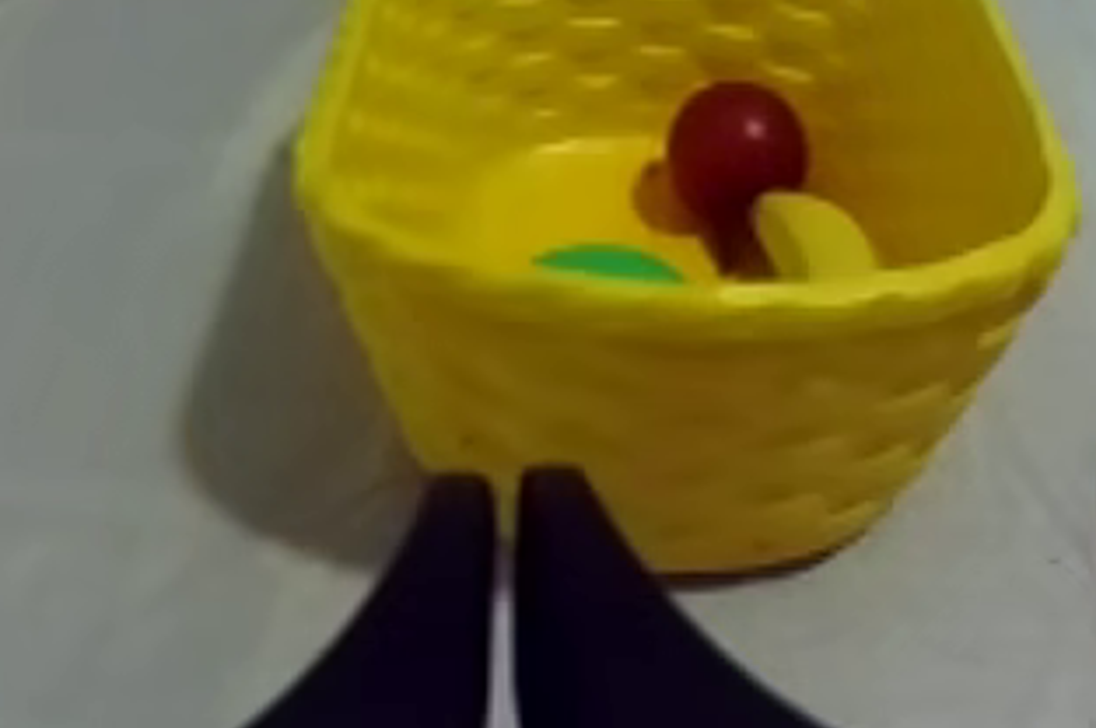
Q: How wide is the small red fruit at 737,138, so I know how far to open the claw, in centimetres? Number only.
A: 4.9
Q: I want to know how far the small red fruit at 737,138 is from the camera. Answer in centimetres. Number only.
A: 46.1
